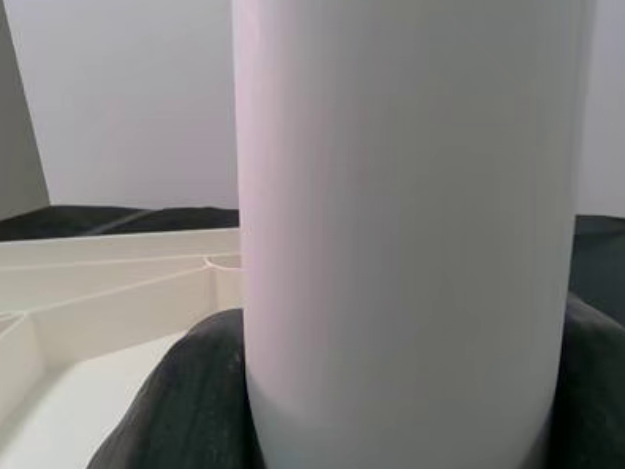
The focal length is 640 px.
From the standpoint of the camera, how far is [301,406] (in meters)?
0.06

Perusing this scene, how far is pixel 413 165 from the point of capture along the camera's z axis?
5.8 cm

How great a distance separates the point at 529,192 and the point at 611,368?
0.069 ft

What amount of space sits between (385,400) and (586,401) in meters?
0.02

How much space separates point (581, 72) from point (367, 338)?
1.31 inches

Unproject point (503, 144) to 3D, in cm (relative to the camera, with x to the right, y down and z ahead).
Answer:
(1.8, -0.8, 5.8)

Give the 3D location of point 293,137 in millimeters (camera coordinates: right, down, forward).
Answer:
(-2, -9, 62)

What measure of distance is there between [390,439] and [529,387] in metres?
0.01

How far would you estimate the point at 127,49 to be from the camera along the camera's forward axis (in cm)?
57.2

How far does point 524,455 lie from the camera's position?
6.5 centimetres

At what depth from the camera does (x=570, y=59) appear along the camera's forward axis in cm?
6.0

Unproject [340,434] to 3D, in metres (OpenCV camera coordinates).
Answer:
(0.003, 0.020, 0.062)

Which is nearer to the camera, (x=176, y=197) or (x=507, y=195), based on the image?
(x=507, y=195)

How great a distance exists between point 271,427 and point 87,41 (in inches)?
23.07

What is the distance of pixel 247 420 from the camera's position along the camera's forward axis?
0.07 m

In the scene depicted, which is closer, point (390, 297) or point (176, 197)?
point (390, 297)

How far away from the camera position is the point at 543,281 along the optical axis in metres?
0.06

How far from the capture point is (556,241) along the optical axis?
62 mm

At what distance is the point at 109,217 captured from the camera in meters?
0.61
